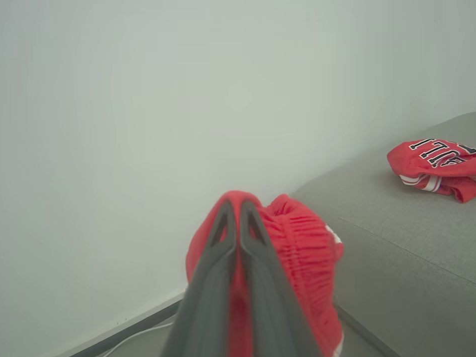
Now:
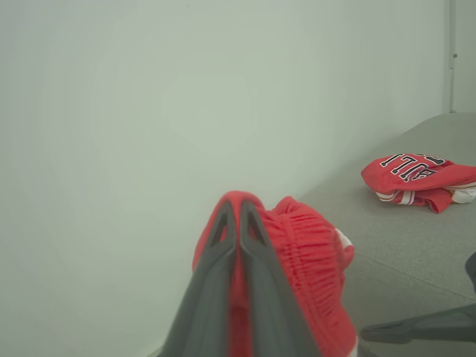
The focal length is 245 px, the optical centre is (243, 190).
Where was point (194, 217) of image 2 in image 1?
[211, 182]
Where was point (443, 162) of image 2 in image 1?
[475, 152]
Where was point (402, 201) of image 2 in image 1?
[426, 187]
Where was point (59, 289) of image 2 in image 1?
[76, 233]
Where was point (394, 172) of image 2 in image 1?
[422, 156]
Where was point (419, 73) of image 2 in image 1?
[461, 65]
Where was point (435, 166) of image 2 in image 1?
[466, 155]
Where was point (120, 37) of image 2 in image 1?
out of view
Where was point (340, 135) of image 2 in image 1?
[368, 119]
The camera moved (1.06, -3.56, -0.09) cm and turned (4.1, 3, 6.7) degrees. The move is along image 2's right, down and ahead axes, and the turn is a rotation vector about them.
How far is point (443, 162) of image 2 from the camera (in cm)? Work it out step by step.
Match in image 1: (475, 152)
Lens distortion: too large to triangulate
Depth ≈ 49.6 cm
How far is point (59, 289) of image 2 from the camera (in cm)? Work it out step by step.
Match in image 1: (76, 233)
Lens distortion: too large to triangulate
Depth ≈ 52.5 cm
